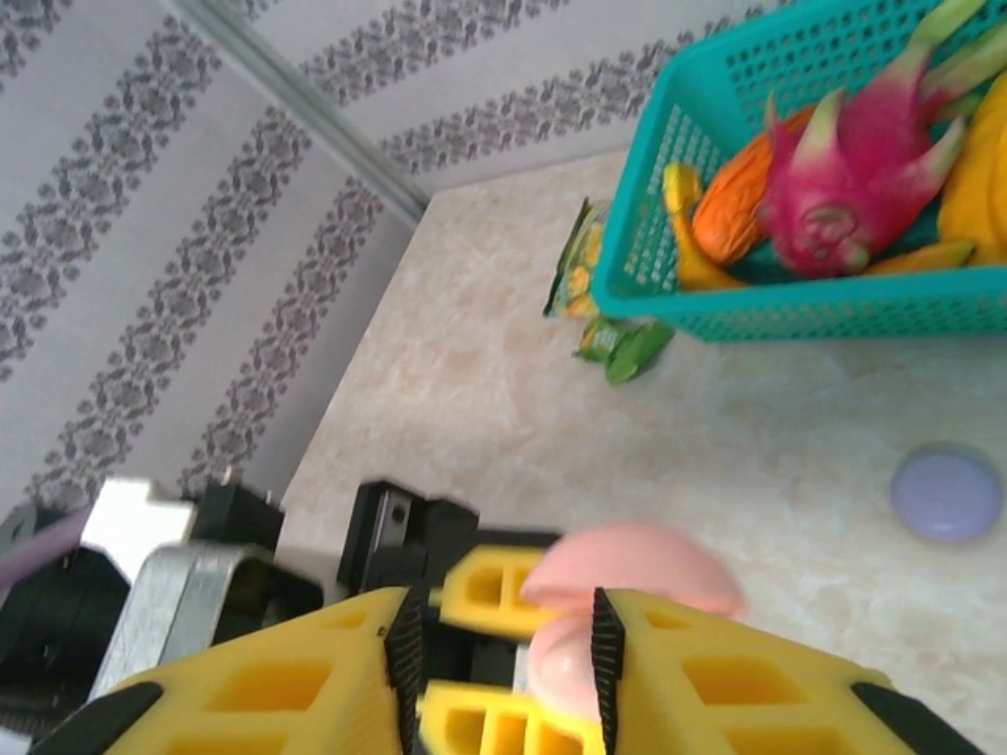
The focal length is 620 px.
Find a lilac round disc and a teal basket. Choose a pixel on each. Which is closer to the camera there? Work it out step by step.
Lilac round disc: at (946, 491), depth: about 32.5 cm
Teal basket: at (809, 47), depth: about 45.9 cm
Depths: 32.5 < 45.9
Closer: lilac round disc
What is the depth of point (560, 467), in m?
0.520
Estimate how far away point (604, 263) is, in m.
0.446
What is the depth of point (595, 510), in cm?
47.9
